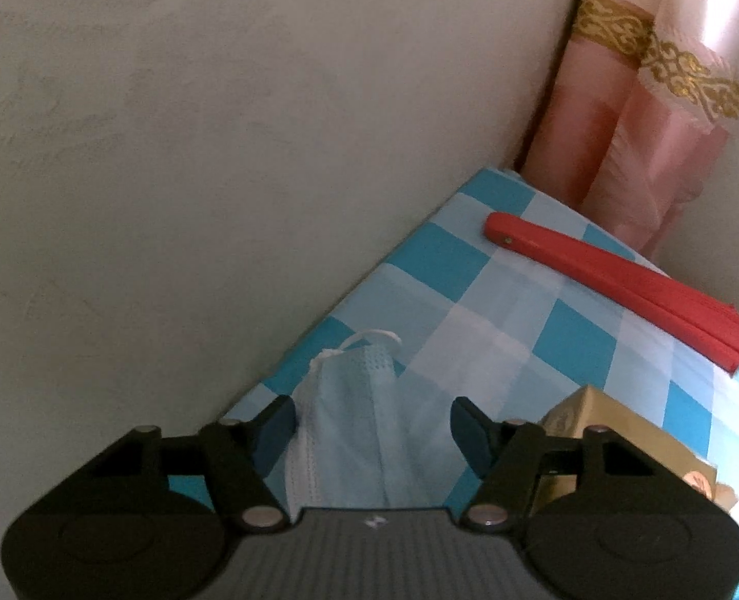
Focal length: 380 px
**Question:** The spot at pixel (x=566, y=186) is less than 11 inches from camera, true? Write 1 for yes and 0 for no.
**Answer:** 0

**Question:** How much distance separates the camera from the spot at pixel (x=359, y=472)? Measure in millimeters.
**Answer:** 136 millimeters

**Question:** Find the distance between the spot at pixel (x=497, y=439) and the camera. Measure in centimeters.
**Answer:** 9.9 centimeters

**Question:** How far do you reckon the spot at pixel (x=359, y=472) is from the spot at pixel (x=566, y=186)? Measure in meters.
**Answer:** 0.444 meters

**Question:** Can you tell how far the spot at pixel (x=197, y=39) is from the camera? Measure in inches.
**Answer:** 2.6 inches

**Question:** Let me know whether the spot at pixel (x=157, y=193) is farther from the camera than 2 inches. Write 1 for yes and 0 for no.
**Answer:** 1

